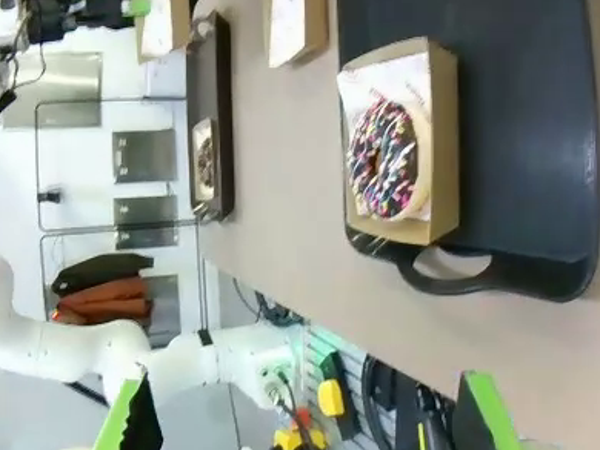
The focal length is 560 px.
The depth of the spot at (440,318) is 441 mm.
Relative to the camera, the spot at (559,79) sits at a depth of 303 mm.
The estimated depth of the spot at (253,106) from the camera is 857 mm.
From where the picture was taken, the spot at (153,327) is about 4303 mm away.
The z-distance from the camera to the spot at (571,218) is 305 mm.
The spot at (51,97) has a depth from the camera of 3905 mm.
